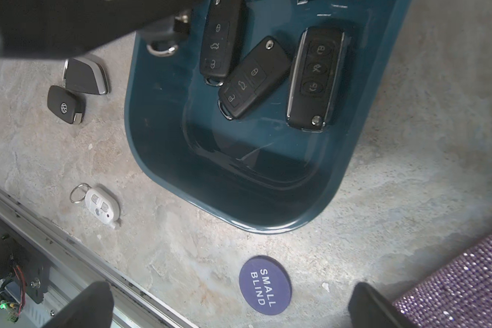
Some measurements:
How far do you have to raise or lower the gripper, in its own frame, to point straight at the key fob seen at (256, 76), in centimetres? up by 4.6 cm
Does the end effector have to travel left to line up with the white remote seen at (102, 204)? yes
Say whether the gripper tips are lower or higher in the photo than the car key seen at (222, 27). lower
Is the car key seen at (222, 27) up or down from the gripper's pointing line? up
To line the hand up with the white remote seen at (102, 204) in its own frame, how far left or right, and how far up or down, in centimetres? left by 16.1 cm; down by 11.0 cm
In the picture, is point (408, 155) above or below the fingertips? above
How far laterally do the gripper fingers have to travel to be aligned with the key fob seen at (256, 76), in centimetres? right by 2.0 cm
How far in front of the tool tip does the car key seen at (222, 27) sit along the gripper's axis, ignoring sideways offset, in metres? 0.169 m
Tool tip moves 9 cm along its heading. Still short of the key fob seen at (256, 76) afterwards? yes
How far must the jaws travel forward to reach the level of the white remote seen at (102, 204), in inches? 7.3 in
